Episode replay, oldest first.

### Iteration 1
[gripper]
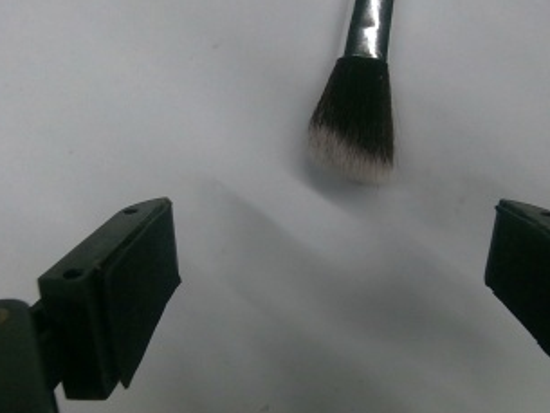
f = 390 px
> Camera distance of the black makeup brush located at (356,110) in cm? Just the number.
10.8
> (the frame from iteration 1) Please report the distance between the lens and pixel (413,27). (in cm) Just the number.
12.3

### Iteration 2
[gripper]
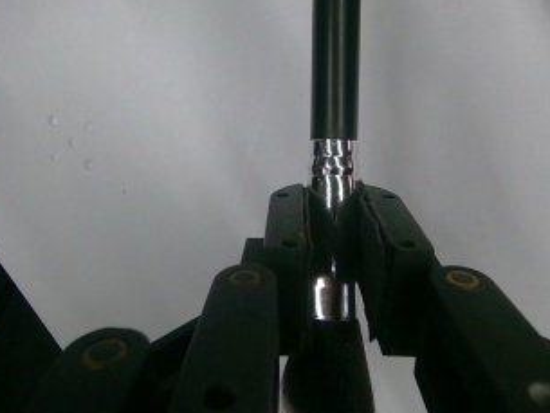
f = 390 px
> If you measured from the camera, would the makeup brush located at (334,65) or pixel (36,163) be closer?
makeup brush located at (334,65)

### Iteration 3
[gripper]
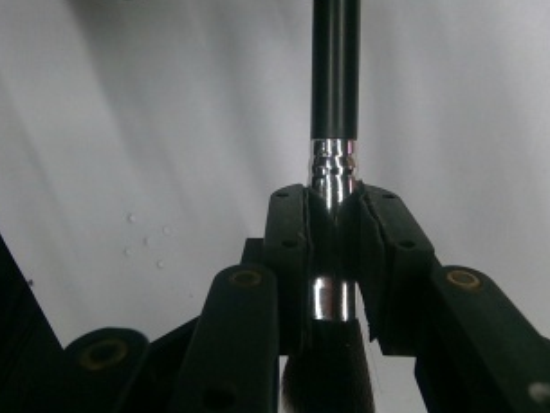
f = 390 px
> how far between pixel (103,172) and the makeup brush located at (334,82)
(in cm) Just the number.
11.1
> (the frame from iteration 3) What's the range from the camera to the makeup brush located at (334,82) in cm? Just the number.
9.2
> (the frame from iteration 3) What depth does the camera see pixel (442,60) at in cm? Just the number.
14.8

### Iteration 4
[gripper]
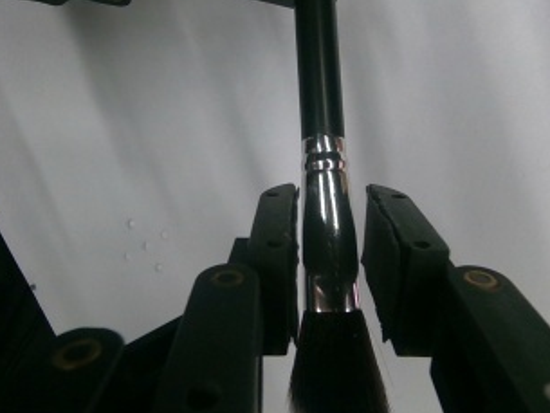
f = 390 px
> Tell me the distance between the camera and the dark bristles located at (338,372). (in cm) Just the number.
8.7

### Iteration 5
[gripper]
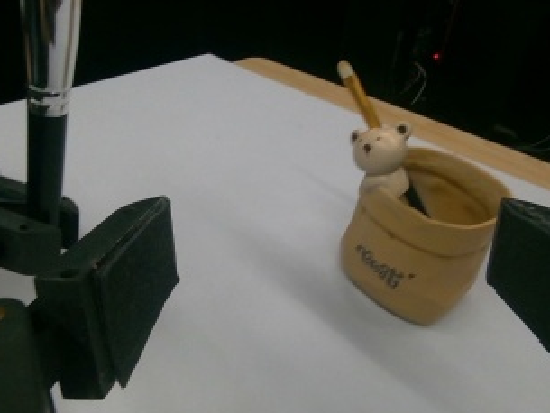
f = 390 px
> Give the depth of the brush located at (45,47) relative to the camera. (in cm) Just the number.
12.0
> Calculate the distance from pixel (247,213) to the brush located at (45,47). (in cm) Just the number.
19.8

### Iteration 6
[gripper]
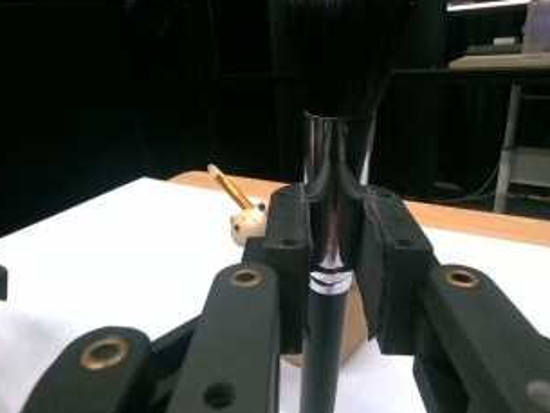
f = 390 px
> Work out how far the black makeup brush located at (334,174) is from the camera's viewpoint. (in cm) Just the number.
8.9
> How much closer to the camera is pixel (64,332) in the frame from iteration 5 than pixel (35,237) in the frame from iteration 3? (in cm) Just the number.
10.2
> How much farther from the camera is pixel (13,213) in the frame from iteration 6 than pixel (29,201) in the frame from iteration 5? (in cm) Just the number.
94.9
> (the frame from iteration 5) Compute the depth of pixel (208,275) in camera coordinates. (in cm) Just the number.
25.6
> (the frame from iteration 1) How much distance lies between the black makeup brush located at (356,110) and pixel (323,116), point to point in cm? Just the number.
0.9
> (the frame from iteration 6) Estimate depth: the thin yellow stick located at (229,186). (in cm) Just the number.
26.5
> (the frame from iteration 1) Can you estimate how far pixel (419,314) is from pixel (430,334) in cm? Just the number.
0.7
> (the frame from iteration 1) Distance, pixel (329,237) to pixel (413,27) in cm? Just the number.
7.3
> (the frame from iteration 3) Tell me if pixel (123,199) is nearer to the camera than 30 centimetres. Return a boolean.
True
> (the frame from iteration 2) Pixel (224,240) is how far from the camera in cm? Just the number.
16.7
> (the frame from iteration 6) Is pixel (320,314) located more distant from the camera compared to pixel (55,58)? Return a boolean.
False
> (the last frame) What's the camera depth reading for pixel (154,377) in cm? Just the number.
6.2
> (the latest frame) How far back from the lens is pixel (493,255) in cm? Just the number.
33.1
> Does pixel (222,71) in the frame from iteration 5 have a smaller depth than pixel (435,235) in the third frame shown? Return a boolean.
False
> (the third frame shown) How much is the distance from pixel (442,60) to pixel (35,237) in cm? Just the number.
18.1
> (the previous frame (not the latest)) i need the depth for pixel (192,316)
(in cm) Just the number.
23.1
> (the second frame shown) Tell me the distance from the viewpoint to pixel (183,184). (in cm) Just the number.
16.5
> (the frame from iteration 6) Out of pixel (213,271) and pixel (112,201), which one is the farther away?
pixel (112,201)
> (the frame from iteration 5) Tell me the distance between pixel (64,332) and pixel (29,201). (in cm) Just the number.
11.0
